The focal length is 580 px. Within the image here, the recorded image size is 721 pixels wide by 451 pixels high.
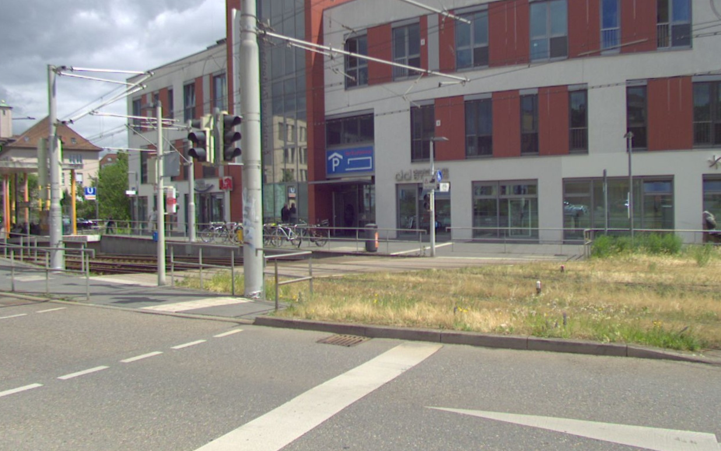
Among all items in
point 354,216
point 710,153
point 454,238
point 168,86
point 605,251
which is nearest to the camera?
point 605,251

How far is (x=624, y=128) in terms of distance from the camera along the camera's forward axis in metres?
23.9

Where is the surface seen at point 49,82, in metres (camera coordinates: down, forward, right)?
(-4.10, 17.15, -9.15)

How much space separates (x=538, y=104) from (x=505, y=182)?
11.8 ft

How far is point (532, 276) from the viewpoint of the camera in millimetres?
13751

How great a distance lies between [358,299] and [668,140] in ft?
63.5

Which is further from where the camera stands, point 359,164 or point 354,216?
point 354,216

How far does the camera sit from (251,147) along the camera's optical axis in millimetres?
10605

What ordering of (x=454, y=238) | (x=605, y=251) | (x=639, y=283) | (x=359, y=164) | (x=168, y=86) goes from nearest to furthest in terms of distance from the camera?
(x=639, y=283)
(x=605, y=251)
(x=454, y=238)
(x=359, y=164)
(x=168, y=86)

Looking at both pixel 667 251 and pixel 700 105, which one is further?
pixel 700 105

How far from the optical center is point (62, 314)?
940 cm

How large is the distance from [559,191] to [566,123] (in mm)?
2823

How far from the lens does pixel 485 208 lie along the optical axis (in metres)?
57.5

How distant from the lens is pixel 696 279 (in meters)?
12.2

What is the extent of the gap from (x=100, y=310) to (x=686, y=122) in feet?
74.6

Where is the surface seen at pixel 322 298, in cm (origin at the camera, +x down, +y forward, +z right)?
(121, 996, -64)

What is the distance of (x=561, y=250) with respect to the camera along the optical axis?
22.8 meters

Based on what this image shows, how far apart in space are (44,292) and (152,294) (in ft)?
8.34

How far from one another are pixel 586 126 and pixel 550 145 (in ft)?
5.33

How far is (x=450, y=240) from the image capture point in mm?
27488

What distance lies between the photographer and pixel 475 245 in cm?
2529

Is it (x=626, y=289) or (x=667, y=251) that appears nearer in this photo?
(x=626, y=289)

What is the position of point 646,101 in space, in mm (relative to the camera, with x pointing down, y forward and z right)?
(-4990, 23751, 11804)
